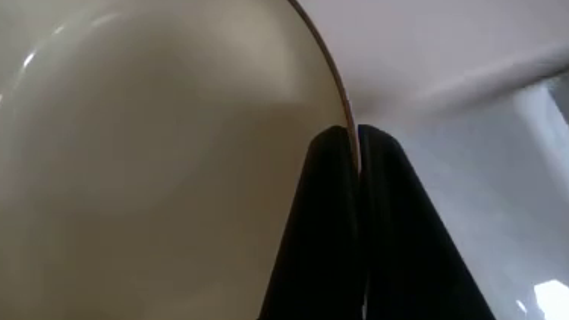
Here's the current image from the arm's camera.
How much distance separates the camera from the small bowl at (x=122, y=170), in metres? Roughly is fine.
0.18
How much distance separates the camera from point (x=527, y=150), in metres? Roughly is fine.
0.53
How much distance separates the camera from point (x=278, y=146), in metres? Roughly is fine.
0.16
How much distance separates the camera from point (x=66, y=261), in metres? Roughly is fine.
0.18
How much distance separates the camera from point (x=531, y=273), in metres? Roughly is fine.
0.53
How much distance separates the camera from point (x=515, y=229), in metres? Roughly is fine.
0.53
